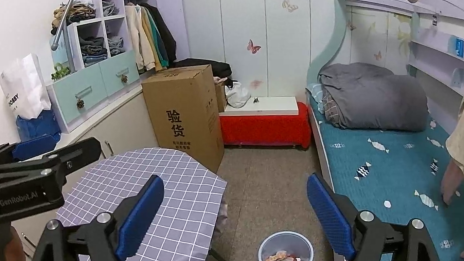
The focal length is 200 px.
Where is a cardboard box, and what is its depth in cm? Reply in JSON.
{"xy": [220, 88], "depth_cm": 169.6}
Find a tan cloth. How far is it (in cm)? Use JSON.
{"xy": [146, 23], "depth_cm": 136.0}
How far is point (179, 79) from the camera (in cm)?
123.4
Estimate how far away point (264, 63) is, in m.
1.82
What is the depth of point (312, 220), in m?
1.12
